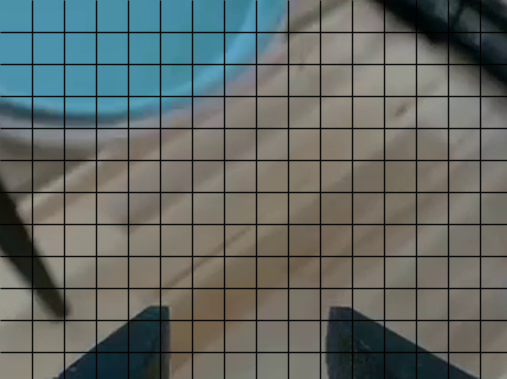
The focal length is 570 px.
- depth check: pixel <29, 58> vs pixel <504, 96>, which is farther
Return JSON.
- {"estimate": "pixel <504, 96>"}
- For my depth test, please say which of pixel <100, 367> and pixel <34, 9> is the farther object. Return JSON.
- {"estimate": "pixel <34, 9>"}
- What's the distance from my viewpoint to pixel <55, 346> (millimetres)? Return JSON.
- {"estimate_mm": 327}
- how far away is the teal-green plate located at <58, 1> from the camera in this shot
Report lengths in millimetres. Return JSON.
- {"estimate_mm": 253}
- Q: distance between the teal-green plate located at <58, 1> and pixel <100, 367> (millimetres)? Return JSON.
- {"estimate_mm": 219}
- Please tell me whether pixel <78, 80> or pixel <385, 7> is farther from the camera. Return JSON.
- {"estimate": "pixel <385, 7>"}
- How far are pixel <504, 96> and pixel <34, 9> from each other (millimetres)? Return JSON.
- {"estimate_mm": 408}
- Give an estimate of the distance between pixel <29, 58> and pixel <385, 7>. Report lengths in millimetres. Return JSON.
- {"estimate_mm": 400}
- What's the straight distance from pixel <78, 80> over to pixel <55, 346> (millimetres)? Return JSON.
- {"estimate_mm": 172}
